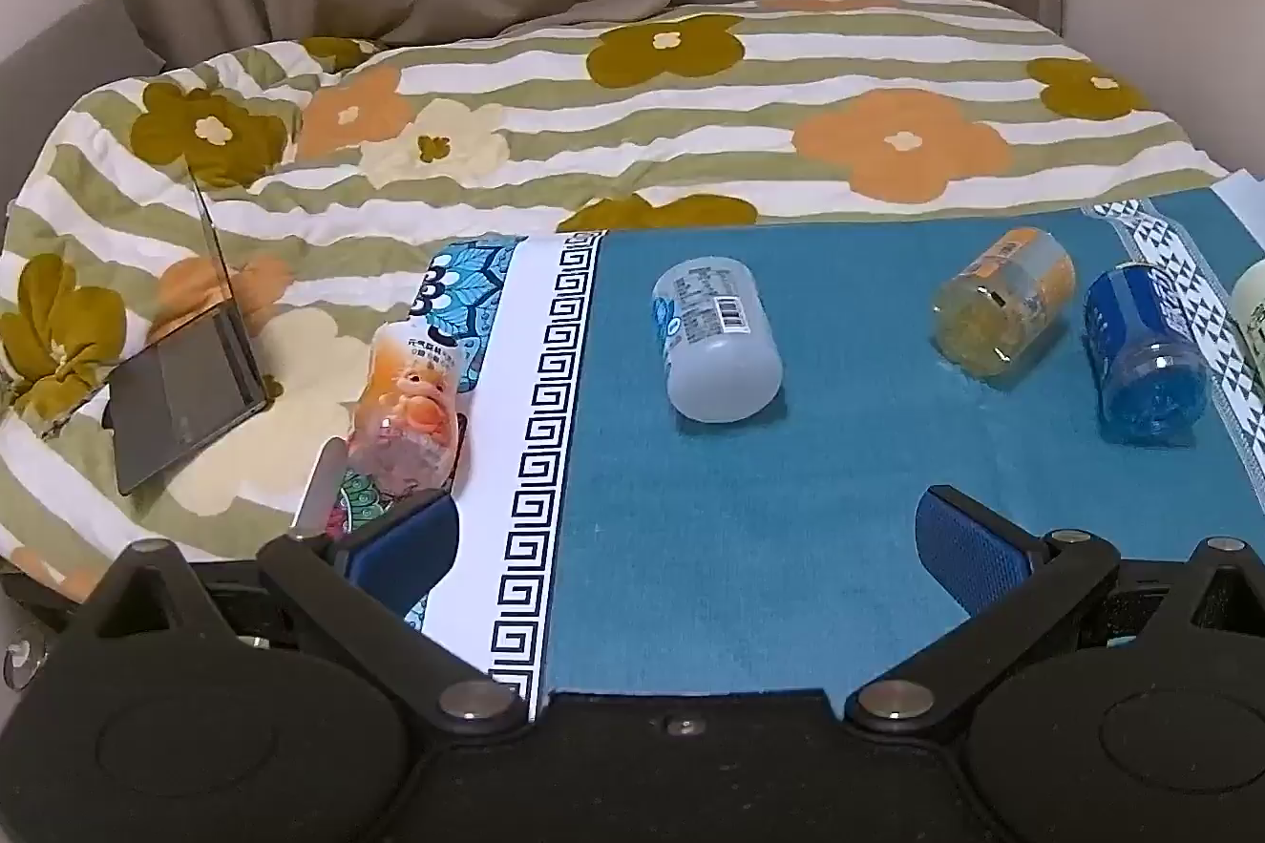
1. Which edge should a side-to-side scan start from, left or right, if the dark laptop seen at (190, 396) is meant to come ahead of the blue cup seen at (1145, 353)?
left
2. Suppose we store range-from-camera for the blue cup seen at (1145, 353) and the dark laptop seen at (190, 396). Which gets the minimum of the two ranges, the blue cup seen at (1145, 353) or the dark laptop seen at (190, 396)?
the blue cup
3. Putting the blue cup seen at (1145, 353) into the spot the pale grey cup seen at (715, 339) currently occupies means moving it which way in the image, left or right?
left
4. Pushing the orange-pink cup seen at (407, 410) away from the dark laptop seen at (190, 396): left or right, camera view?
right
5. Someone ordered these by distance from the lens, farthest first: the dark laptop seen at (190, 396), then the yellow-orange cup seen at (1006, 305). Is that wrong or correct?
correct
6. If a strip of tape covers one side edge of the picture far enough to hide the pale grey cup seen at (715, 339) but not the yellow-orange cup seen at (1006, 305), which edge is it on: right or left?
left
